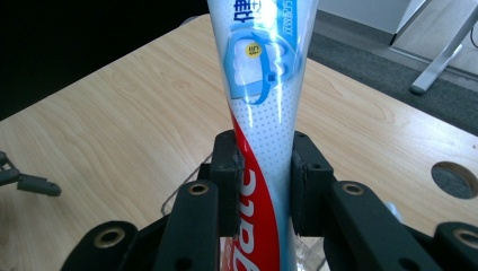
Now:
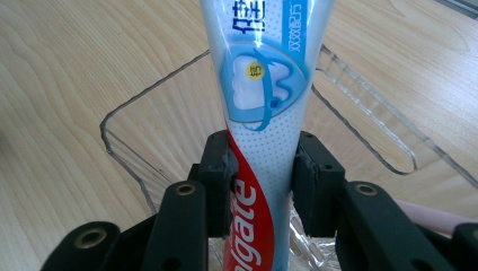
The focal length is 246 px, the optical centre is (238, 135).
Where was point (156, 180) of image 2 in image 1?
hidden
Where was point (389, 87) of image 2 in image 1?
[334, 148]
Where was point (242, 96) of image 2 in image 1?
moved
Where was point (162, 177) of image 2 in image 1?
hidden
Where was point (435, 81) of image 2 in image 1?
[365, 142]
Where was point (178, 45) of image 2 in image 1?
[186, 127]
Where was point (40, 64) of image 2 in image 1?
[86, 148]
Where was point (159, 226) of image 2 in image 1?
on the gripper
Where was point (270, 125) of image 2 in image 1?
moved
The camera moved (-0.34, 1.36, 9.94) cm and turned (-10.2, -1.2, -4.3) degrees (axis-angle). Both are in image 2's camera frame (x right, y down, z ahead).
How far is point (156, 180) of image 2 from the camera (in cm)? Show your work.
In image 1: hidden, so can't triangulate
Estimated depth ~ 19.4 cm
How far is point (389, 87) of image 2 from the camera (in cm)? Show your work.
In image 1: (334, 148)
Lens distortion: small
Corrected for the turn = (334, 148) rotated by (10.2, 1.2, 4.3) degrees = (341, 111)
Shift in x = 341 - 389 = -48 px
Pixels from centre = 341 - 238 = 103 px
Depth = (focal length * move right - pixels from centre * move ahead) / shift = (246 * (-0.34) - 103 * 9.94) / (-48) = (-83.64 - 1023.82) / (-48) = -1107.46 / (-48) = 23.1 cm
